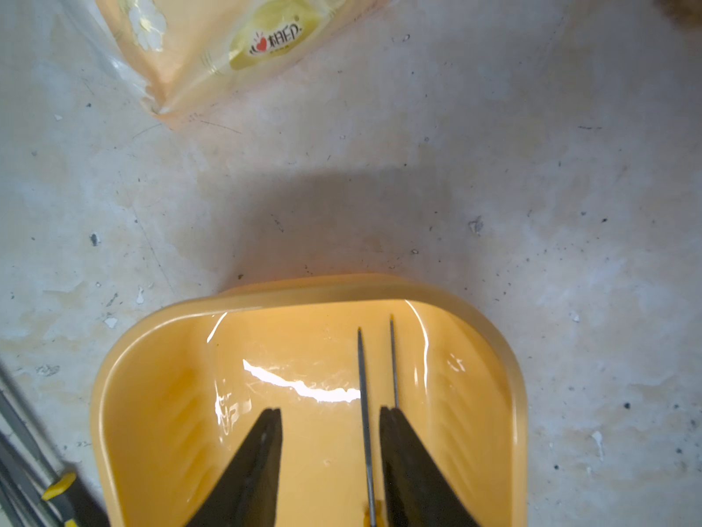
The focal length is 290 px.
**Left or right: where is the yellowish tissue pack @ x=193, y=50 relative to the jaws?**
Left.

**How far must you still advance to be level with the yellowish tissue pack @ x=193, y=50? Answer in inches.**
Around 3.0 inches.

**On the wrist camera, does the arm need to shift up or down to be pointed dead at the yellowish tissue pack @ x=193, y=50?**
Up.

